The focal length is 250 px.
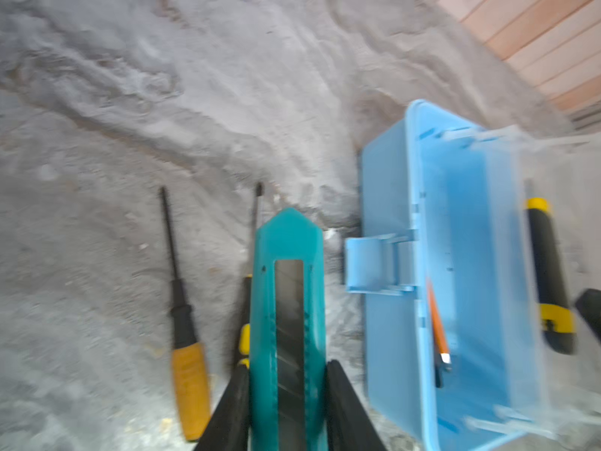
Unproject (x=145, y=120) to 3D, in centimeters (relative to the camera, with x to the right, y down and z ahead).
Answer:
(-11.7, -7.4, 18.6)

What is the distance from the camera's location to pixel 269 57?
0.812ft

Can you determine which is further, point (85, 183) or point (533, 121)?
point (533, 121)

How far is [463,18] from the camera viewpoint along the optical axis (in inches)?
18.32

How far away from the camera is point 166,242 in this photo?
0.180 m

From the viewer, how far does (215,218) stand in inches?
7.84

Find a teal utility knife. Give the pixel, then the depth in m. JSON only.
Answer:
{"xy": [287, 230], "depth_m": 0.089}

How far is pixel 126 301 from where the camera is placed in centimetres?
16.3

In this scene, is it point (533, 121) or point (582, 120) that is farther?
point (582, 120)

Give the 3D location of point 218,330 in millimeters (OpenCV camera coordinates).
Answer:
(-64, 75, 187)

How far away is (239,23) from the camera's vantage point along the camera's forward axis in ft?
0.778

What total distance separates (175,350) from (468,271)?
0.314 meters

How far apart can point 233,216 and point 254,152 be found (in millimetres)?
58

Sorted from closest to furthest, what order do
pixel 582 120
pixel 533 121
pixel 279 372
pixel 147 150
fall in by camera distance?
pixel 279 372 → pixel 147 150 → pixel 533 121 → pixel 582 120

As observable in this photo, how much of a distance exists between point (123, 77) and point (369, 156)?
223 millimetres

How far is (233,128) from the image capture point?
218mm

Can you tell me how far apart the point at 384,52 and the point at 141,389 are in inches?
16.10

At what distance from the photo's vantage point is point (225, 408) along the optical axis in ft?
0.202
